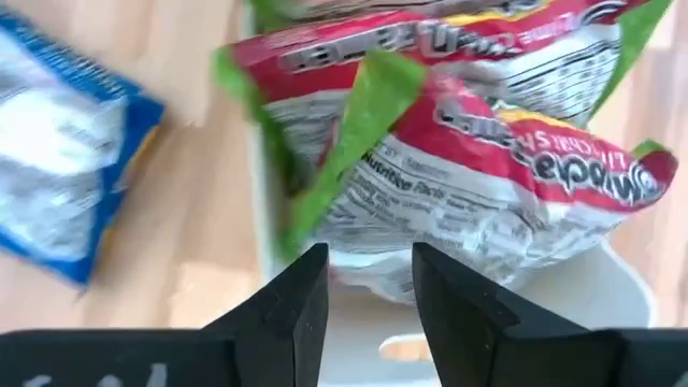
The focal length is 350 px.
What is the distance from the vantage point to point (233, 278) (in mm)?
199

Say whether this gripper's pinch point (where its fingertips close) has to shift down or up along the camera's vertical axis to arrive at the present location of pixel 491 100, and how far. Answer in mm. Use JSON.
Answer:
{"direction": "up", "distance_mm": 53}

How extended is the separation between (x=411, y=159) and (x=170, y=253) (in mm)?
153

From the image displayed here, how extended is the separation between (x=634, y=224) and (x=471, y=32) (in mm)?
173

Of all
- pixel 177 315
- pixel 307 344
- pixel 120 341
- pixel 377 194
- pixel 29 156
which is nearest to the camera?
pixel 120 341

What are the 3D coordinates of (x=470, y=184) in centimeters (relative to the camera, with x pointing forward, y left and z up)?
(12.2, -4.5, 0.4)

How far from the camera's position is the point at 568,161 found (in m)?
0.125

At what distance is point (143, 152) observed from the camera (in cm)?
20.1

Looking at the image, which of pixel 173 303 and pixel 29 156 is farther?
pixel 173 303

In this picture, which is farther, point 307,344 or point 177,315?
point 177,315

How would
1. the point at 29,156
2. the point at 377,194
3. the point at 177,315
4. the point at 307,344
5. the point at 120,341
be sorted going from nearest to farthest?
1. the point at 120,341
2. the point at 307,344
3. the point at 377,194
4. the point at 29,156
5. the point at 177,315

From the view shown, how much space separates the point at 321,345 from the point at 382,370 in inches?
5.07

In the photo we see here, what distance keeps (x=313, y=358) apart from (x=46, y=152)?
159 mm

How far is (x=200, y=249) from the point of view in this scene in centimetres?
20.0

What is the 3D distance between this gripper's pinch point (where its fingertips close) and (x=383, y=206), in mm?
25

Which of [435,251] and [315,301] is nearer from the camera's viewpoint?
[315,301]

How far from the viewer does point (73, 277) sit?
179mm

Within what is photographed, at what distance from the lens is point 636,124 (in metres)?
0.210

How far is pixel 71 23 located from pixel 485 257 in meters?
0.260

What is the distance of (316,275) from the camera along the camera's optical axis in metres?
0.081

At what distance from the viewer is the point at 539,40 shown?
0.415 ft

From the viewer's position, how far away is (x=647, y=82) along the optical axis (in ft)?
0.696

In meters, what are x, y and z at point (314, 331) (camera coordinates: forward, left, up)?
(0.077, 0.006, -0.030)

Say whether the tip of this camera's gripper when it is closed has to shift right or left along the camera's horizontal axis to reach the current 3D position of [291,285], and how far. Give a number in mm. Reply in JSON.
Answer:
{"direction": "left", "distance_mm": 21}

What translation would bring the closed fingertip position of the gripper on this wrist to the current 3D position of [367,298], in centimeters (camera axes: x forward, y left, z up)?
(9.2, -0.5, -4.1)

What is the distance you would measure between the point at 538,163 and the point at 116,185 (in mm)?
193

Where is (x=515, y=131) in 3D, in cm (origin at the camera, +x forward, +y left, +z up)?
(12.1, -6.1, 2.2)
